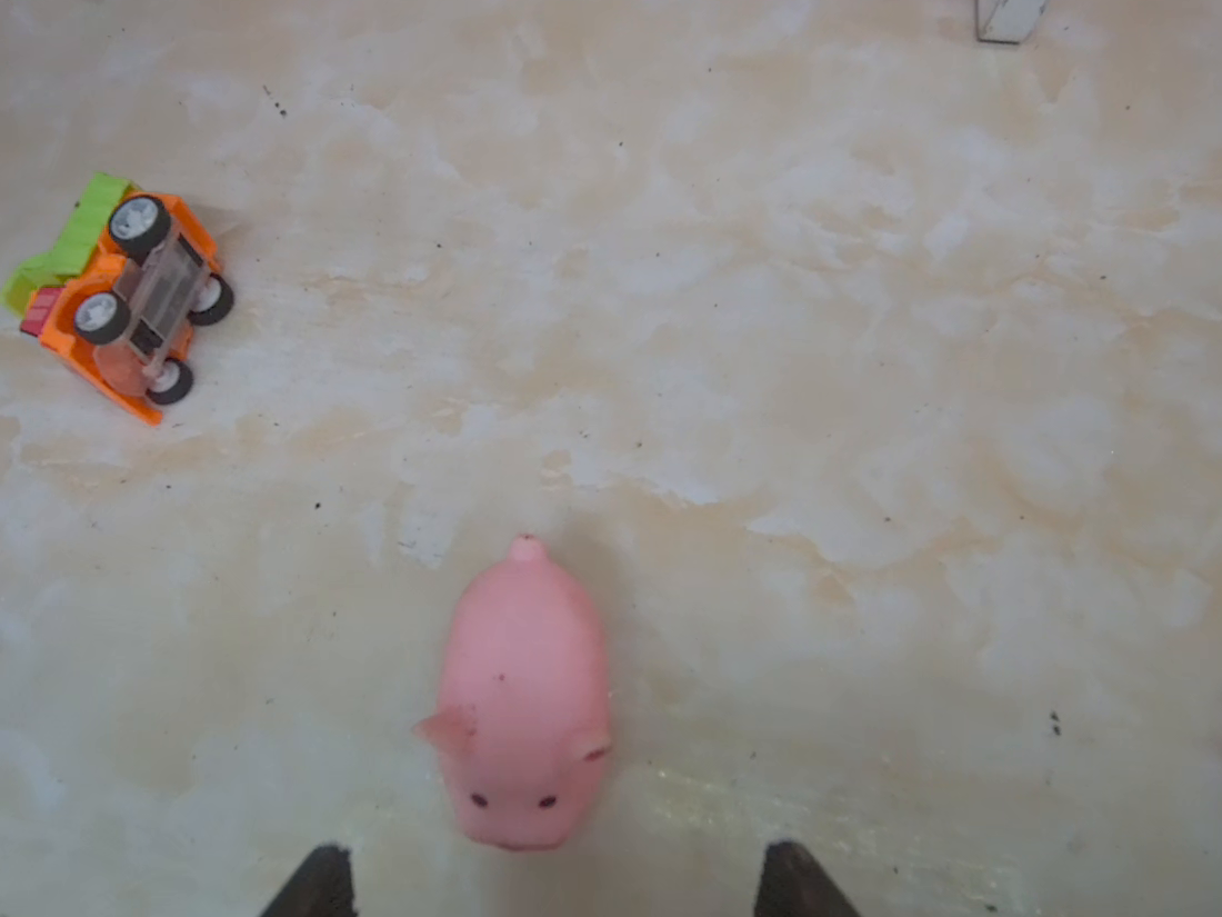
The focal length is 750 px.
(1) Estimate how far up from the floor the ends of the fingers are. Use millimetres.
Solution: Roughly 48 mm
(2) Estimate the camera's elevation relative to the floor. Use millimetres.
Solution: Roughly 154 mm
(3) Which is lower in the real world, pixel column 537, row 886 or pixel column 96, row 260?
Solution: Pixel column 537, row 886
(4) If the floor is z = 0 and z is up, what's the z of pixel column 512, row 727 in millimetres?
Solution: Roughly 23 mm
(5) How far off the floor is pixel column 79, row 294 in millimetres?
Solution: Roughly 27 mm
